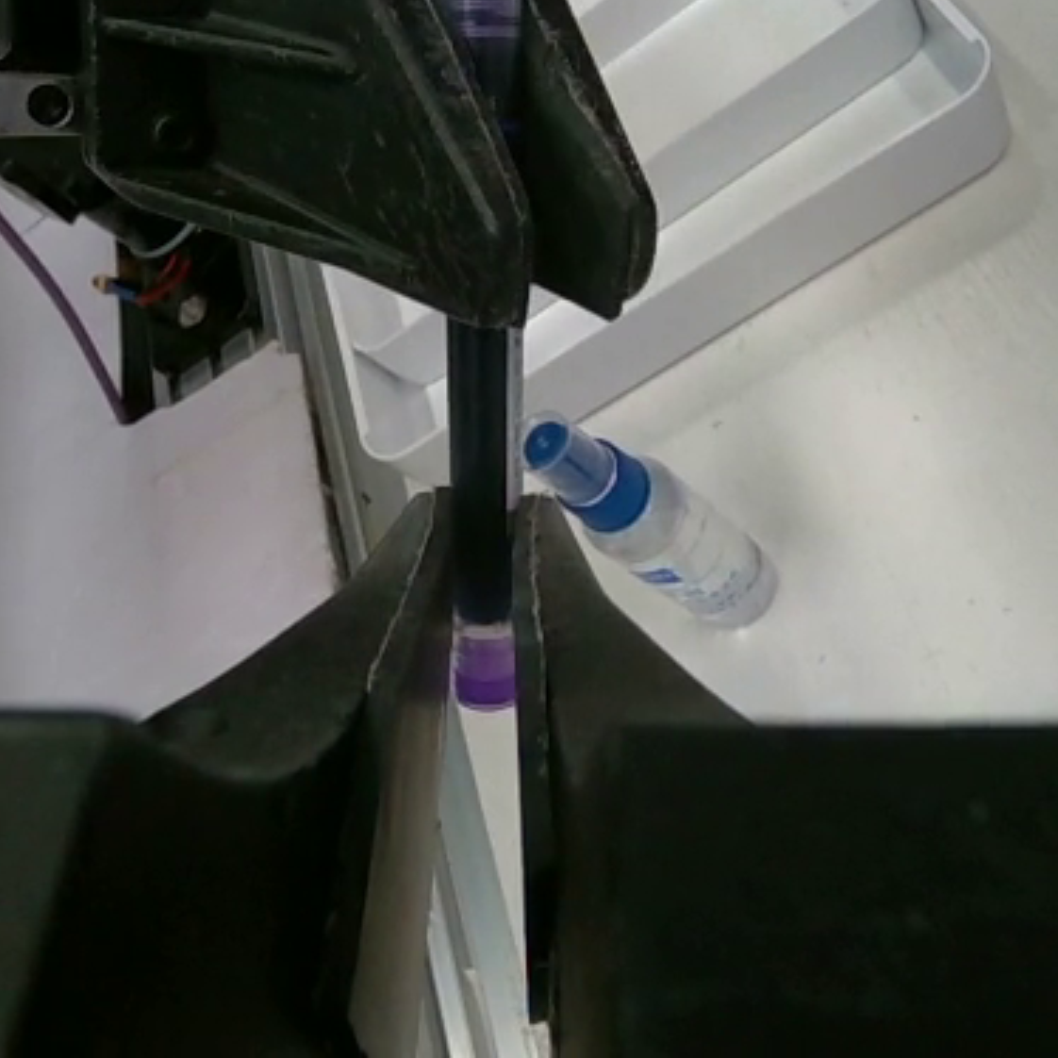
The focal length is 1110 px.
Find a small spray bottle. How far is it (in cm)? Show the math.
Position in the image: (635, 507)
Edges: (612, 560), (678, 478)
Size in the image = √((678 − 612)² + (560 − 478)²) = 105 px
Real size ≈ 3.0 cm
Depth = focal length × real size ÷ size in the image = 1110 × 3.0 ÷ 105 = 31.7 cm
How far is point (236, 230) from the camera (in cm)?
14.9
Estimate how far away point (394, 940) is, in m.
0.10
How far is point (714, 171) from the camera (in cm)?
44.2
